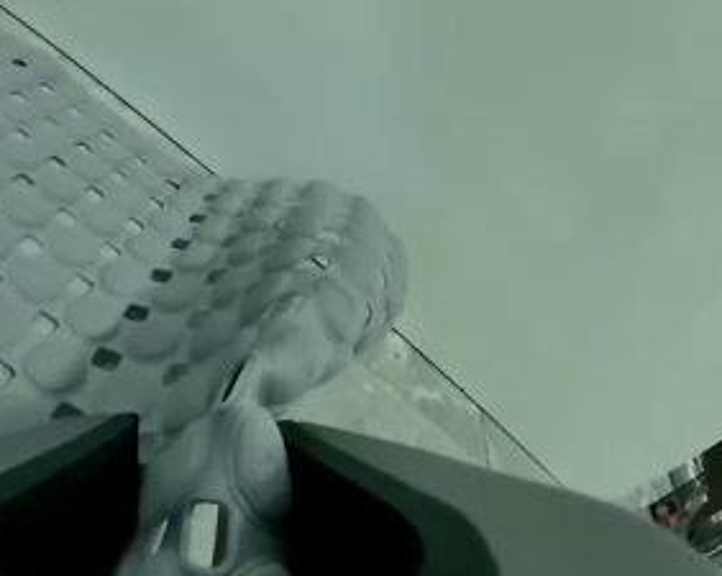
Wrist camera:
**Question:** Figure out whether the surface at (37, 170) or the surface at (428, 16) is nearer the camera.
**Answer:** the surface at (37, 170)

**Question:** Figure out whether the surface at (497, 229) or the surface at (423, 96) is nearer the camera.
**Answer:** the surface at (423, 96)

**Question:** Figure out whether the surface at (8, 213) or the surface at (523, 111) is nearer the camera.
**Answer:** the surface at (8, 213)

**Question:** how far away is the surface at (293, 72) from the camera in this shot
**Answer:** 23.4 cm

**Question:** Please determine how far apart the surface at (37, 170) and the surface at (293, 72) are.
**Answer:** 17.6 cm

